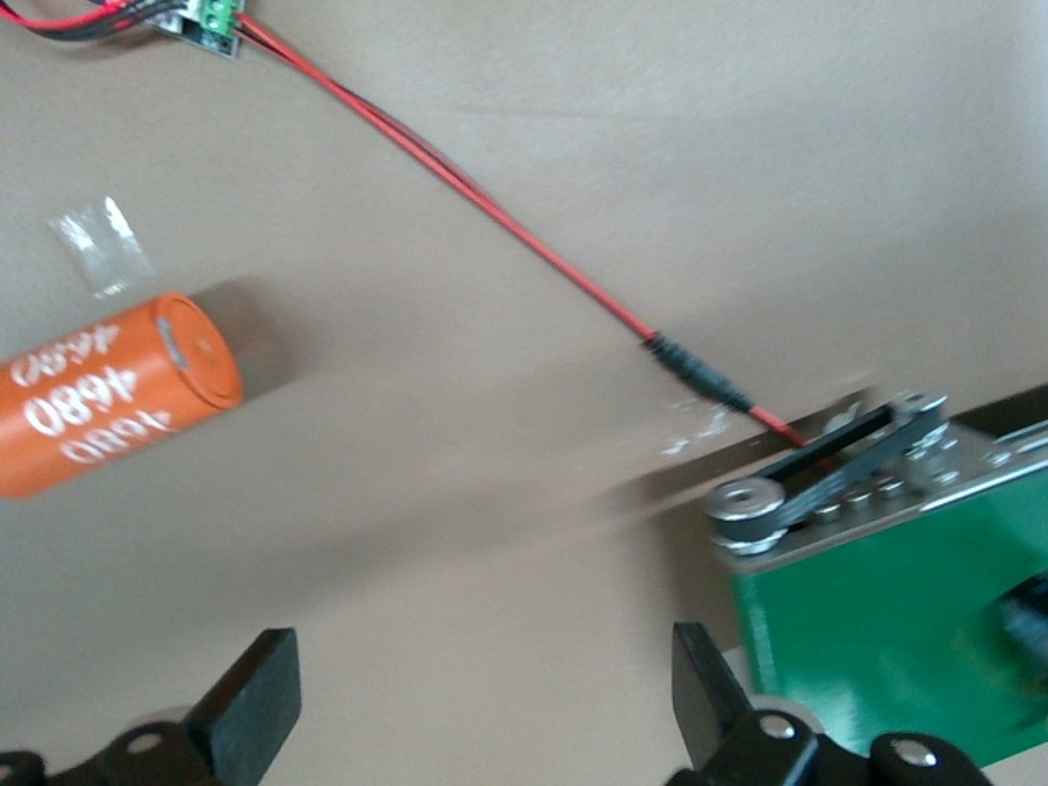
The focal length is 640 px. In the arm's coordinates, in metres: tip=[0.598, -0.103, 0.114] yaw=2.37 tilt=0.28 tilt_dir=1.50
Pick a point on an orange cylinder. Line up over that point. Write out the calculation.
Orange cylinder: pixel (136, 377)
Going straight down, the gripper lands at: (455, 463)
Error right in the picture ≈ -0.103 m
Error up in the picture ≈ 0.056 m
Picture right, in the arm's axes = (cos(yaw), sin(yaw)) = (cos(2.37), sin(2.37)) = (-0.717, 0.697)
Picture up, in the arm's axes = (-sin(yaw), cos(yaw)) = (-0.697, -0.717)
Move = error right × picture right + error up × picture up = -0.103 × (-0.717, 0.697) + 0.056 × (-0.697, -0.717) = (0.035, -0.112) m
Goal = tip + move = (0.598, -0.103) + (0.035, -0.112) = (0.633, -0.215) m
Distance to move = √(0.035² + (-0.112)²) = 0.117 m
Lined up before moving (within 0.02 m)? 0.117 ≥ 0.02, so no
